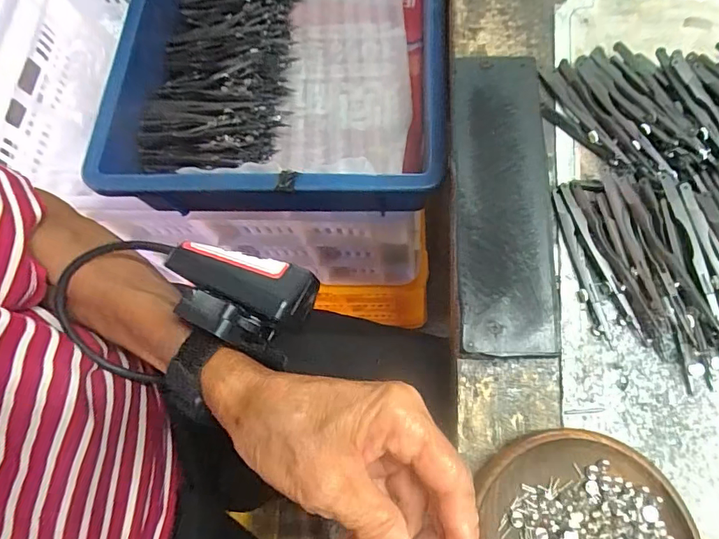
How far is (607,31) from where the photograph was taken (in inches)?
12.86

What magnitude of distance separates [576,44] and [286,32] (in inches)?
11.51

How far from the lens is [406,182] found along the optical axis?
34.7 centimetres

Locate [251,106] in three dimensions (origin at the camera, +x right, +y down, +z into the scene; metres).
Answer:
(-0.093, -0.145, 0.419)

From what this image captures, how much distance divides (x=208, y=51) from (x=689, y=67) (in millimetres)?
408

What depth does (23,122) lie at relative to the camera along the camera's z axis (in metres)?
0.581

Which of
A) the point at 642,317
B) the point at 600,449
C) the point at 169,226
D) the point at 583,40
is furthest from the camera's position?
the point at 169,226

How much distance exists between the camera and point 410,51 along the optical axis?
0.462 meters

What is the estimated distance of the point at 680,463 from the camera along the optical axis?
0.231 metres

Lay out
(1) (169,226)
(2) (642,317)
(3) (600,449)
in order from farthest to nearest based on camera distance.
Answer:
(1) (169,226)
(2) (642,317)
(3) (600,449)

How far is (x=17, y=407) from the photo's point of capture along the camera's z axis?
0.240 metres

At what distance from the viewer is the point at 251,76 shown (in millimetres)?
427

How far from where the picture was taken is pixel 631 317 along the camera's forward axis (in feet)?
0.832

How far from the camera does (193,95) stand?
0.434 metres

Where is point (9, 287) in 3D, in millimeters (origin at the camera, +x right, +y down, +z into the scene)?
(-177, 9, 258)

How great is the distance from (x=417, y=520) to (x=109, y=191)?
32.8 cm

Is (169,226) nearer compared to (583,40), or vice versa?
(583,40)

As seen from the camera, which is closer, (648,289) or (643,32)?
(648,289)

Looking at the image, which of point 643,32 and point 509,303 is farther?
point 643,32

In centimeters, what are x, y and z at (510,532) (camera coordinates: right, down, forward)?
(7.8, 13.5, 22.6)

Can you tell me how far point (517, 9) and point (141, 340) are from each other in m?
0.349

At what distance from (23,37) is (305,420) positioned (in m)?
0.618

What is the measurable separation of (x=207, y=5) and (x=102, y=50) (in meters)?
0.204
